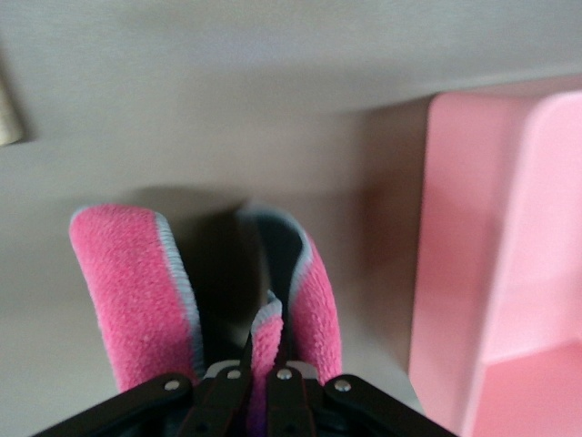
Locate the cloth and estimate the distance from the camera (mm). (Use 'NOT_FOUND' if it's out of view.) (137, 291), 162 millimeters
Do you think the spot at pixel (113, 329) or the spot at pixel (304, 79) is closer to the camera? Reply in plain English. Between the spot at pixel (113, 329) and the spot at pixel (304, 79), the one closer to the camera is the spot at pixel (113, 329).
How far would I have to move to get from the bin at (492, 254) to the spot at pixel (284, 147) in a straight line? I need it in mm. Reply in plain English. (Use 'NOT_FOUND' if it's out of view.) The bin at (492, 254) and the spot at pixel (284, 147) are 147 millimeters apart.
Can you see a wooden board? no
What is the distance between the camera and the spot at pixel (343, 417)? I need it in mm. Reply in plain English. The z-distance from the camera to the spot at pixel (343, 417) is 103 millimeters.
